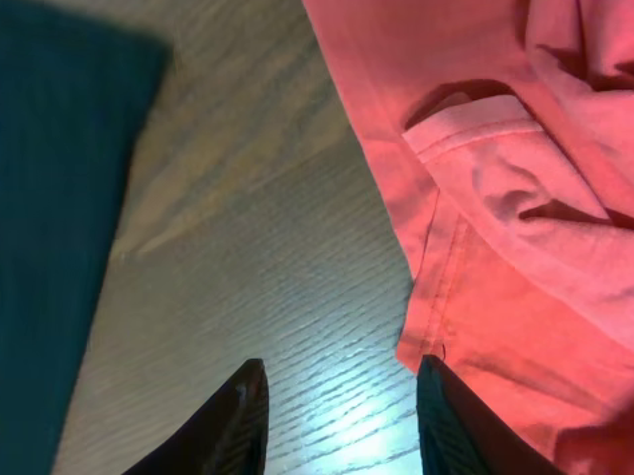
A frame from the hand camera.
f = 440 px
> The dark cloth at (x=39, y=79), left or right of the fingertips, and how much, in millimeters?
Roughly 174 millimeters left for the dark cloth at (x=39, y=79).
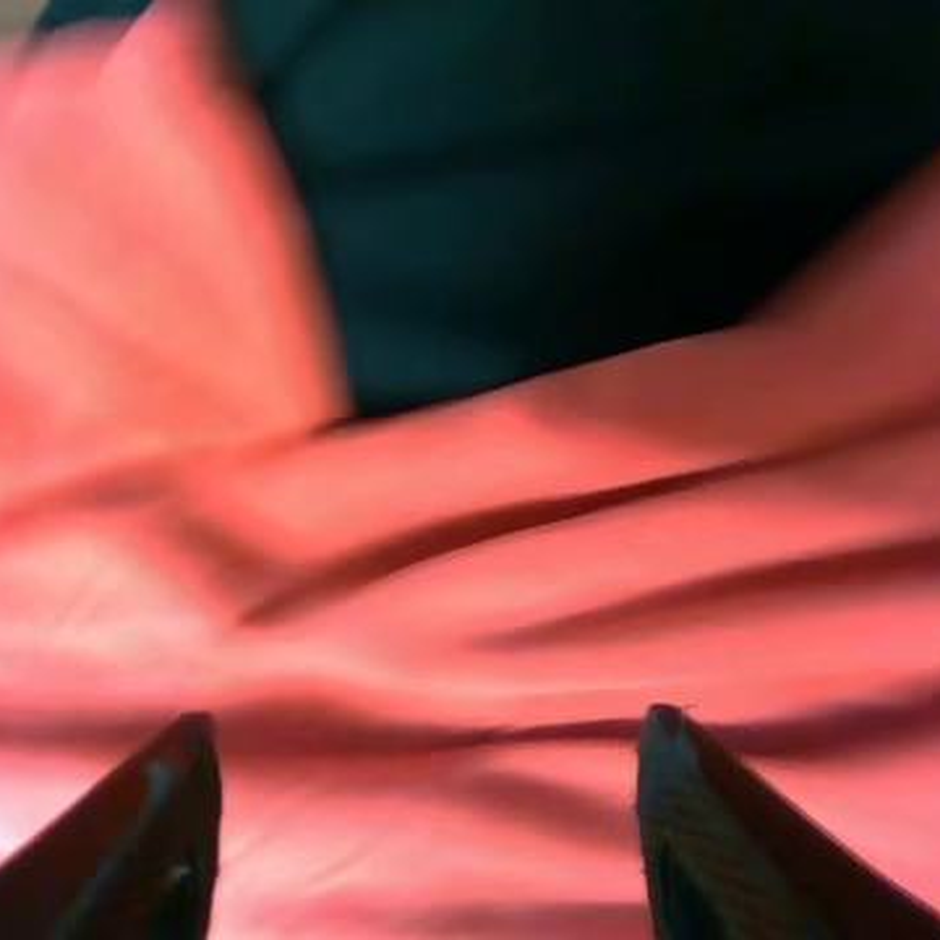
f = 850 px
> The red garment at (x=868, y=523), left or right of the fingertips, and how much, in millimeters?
Roughly 93 millimeters right for the red garment at (x=868, y=523).
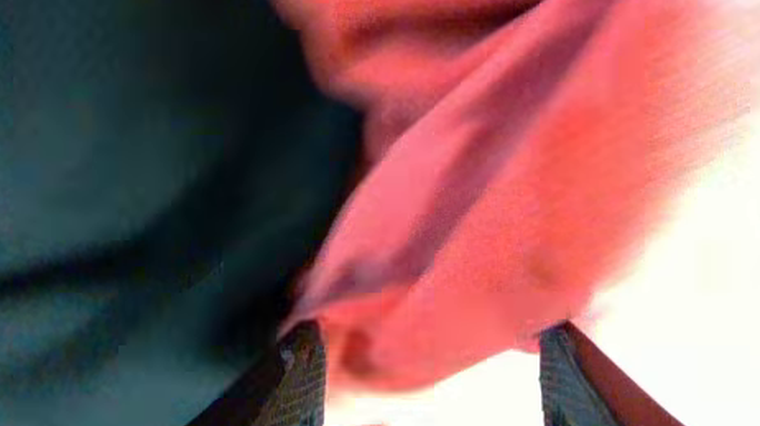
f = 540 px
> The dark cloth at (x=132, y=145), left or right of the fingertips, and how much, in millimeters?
Roughly 57 millimeters left for the dark cloth at (x=132, y=145).
